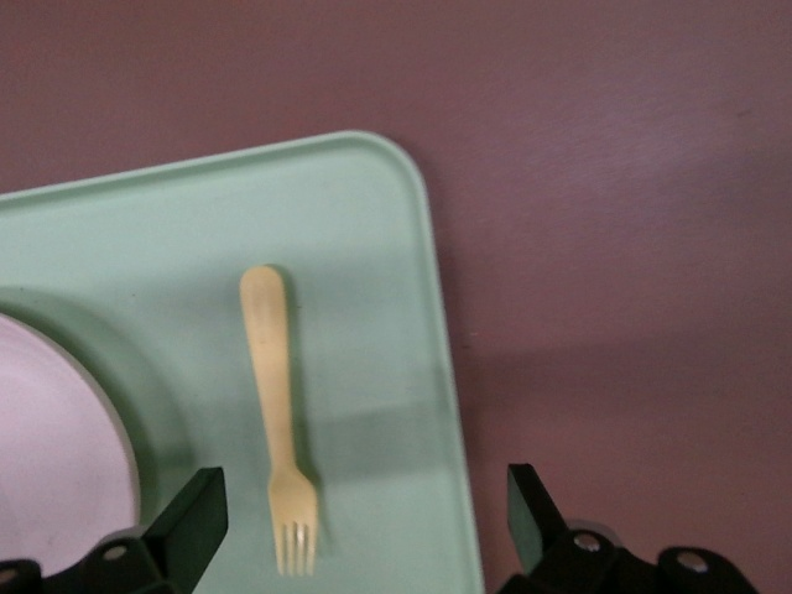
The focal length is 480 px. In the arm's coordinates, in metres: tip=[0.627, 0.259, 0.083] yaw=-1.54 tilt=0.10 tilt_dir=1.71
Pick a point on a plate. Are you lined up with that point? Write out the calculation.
Plate: pixel (67, 460)
Where the gripper would land: (392, 396)
Gap right in the picture ≈ -0.177 m
Gap up in the picture ≈ -0.038 m
Picture right, in the arm's axes = (cos(yaw), sin(yaw)) = (cos(-1.54), sin(-1.54)) = (0.031, -1.000)
Picture up, in the arm's axes = (-sin(yaw), cos(yaw)) = (1.000, 0.031)
Move = gap right * picture right + gap up * picture up = -0.177 * (0.031, -1.000) + (-0.038) * (1.000, 0.031) = (-0.043, 0.176) m
New position = tip + move = (0.627, 0.259) + (-0.043, 0.176) = (0.584, 0.435) m
Length of the move = sqrt((-0.043)^2 + 0.176^2) = 0.181 m
Lined up (within 0.02 m)? 0.181 >= 0.02, so no
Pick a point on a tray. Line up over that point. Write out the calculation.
Tray: pixel (125, 265)
Where the gripper would land: (392, 396)
Gap right in the picture ≈ -0.136 m
Gap up in the picture ≈ 0.067 m
Picture right, in the arm's axes = (cos(yaw), sin(yaw)) = (cos(-1.54), sin(-1.54)) = (0.031, -1.000)
Picture up, in the arm's axes = (-sin(yaw), cos(yaw)) = (1.000, 0.031)
Move = gap right * picture right + gap up * picture up = -0.136 * (0.031, -1.000) + 0.067 * (1.000, 0.031) = (0.063, 0.138) m
New position = tip + move = (0.627, 0.259) + (0.063, 0.138) = (0.690, 0.397) m
Length of the move = sqrt(0.063^2 + 0.138^2) = 0.152 m
Lined up to begin with (within 0.02 m)? 0.152 >= 0.02, so no
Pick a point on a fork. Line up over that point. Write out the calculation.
Fork: pixel (292, 494)
Where the gripper would land: (392, 396)
Gap right in the picture ≈ -0.055 m
Gap up in the picture ≈ -0.054 m
Picture right, in the arm's axes = (cos(yaw), sin(yaw)) = (cos(-1.54), sin(-1.54)) = (0.031, -1.000)
Picture up, in the arm's axes = (-sin(yaw), cos(yaw)) = (1.000, 0.031)
Move = gap right * picture right + gap up * picture up = -0.055 * (0.031, -1.000) + (-0.054) * (1.000, 0.031) = (-0.056, 0.053) m
New position = tip + move = (0.627, 0.259) + (-0.056, 0.053) = (0.571, 0.312) m
Length of the move = sqrt((-0.056)^2 + 0.053^2) = 0.077 m
Lined up to begin with (within 0.02 m)? 0.077 >= 0.02, so no
